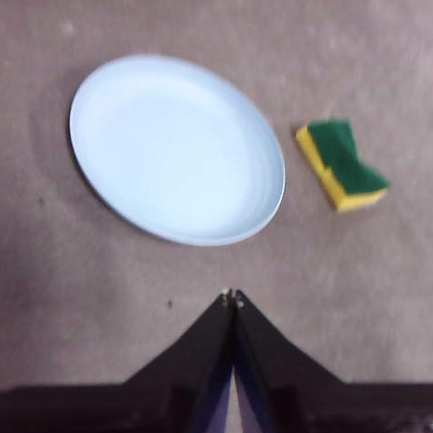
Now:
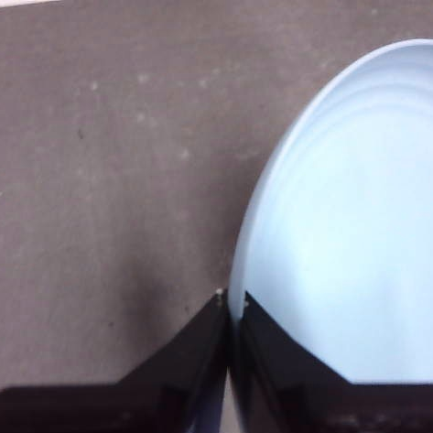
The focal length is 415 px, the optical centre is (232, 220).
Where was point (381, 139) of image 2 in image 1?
out of view
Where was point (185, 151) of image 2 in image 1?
[69, 23]
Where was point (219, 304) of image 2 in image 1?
on the gripper
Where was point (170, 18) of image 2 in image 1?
out of view
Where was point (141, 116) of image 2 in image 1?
out of view
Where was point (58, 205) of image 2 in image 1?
out of view
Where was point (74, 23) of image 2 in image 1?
out of view
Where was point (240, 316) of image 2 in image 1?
on the gripper
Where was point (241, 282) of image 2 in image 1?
moved
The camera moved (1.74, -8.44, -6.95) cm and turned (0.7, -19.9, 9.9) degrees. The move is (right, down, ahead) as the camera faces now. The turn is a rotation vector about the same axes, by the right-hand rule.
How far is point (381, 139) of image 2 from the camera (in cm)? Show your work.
Match in image 1: out of view, so can't triangulate
Depth by eye ~ 18.2 cm
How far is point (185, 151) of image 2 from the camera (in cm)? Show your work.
Match in image 1: (69, 23)
Lens distortion: small
Corrected for the turn = (69, 23) rotated by (-0.7, 19.9, -9.9) degrees = (193, 61)
Disparity in y = 61 - 151 = -90 px
Pixels from centre = 61 - 220 = -159 px
Depth = (focal length * move down - pixels from centre * move ahead) / disparity = (415 * (-8.44) - (-159) * (-6.95)) / (-90) = (-3502.6 - 1105.05) / (-90) = -4607.65 / (-90) = 51.2 cm
